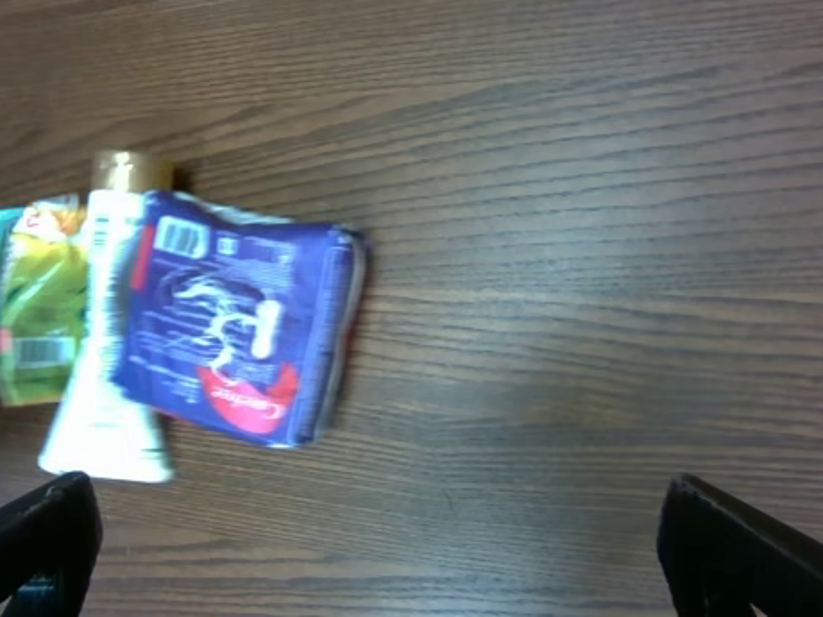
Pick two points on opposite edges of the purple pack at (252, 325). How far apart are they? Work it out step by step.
True size ~ 12.7 cm
Edge pixels: (132, 302), (344, 343)
Apparent size = sqrt((344 - 132)**2 + (343 - 302)**2) = 216 px
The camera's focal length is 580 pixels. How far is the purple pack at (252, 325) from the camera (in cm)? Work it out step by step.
Distance from the camera = focal length * true size / apparent size = 580 * 12.7 / 216 = 34.1 cm
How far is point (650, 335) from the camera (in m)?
0.311
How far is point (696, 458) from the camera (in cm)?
30.2
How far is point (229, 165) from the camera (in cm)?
38.7
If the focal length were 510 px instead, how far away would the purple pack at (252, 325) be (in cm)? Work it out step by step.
Distance from the camera = focal length * true size / apparent size = 510 * 12.7 / 216 = 30.0 cm
